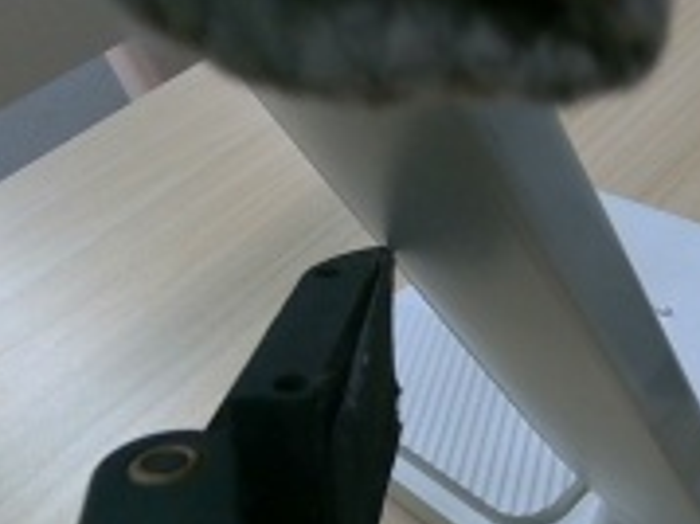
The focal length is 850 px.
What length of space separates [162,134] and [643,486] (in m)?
0.38

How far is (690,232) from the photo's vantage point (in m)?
0.25

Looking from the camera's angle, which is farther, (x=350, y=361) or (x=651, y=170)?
(x=651, y=170)

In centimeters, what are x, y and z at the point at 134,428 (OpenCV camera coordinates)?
(-6.8, 5.4, 29.5)

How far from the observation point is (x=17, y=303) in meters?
0.39

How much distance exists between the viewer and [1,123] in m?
2.59

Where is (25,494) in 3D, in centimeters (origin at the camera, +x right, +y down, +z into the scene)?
(-10.0, 7.3, 29.0)

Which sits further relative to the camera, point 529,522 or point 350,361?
point 529,522

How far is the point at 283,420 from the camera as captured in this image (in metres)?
0.08

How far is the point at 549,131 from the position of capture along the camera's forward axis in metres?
0.09

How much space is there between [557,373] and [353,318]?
1.57 inches

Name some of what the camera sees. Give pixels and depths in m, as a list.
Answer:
- lamp stem (541, 291): 0.096 m

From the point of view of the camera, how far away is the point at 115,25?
66.85 inches

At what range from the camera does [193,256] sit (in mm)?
366

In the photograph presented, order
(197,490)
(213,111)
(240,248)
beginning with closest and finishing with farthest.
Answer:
(197,490)
(240,248)
(213,111)

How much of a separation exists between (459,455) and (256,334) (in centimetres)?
12.2

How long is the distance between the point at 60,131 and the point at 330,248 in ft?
7.32

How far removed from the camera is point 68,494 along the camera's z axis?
28.3 cm
